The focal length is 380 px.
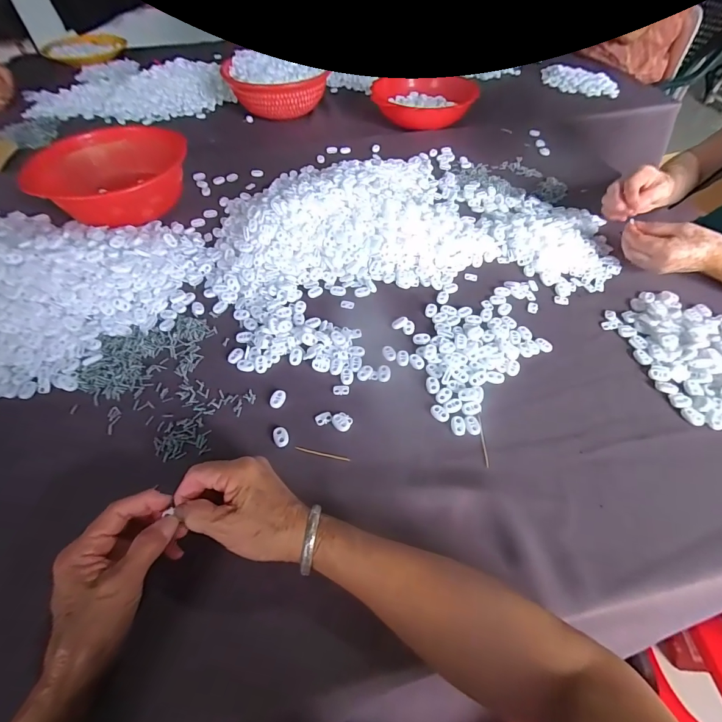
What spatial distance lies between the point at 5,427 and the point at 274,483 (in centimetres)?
34.8

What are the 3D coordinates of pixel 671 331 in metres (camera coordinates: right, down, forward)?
(0.400, -0.038, 0.486)

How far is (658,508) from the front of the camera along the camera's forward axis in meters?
0.368

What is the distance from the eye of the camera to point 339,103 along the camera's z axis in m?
0.999

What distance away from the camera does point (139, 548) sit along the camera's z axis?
0.288m

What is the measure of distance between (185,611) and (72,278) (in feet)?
1.394

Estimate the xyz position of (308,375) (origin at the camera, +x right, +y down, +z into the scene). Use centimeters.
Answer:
(-6.4, 1.8, 45.9)

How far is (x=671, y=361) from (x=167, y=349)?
634 mm

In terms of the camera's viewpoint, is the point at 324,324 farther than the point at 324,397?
Yes

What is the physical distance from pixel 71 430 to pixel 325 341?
0.978 ft

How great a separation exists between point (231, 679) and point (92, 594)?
14.0 cm

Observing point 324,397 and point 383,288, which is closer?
point 324,397

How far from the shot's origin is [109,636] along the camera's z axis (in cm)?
26.3

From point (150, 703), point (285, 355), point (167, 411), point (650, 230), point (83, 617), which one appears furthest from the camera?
point (650, 230)

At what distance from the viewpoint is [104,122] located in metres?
0.951

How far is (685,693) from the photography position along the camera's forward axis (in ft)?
2.028

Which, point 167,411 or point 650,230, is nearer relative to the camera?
point 167,411

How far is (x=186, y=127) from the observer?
36.78 inches

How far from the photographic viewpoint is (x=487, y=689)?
0.248 meters

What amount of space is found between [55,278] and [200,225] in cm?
24.2

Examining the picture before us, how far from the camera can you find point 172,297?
53.1cm

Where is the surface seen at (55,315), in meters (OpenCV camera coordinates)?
(-0.382, -0.057, 0.471)

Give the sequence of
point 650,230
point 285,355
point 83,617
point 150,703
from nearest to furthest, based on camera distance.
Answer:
point 83,617 < point 150,703 < point 285,355 < point 650,230
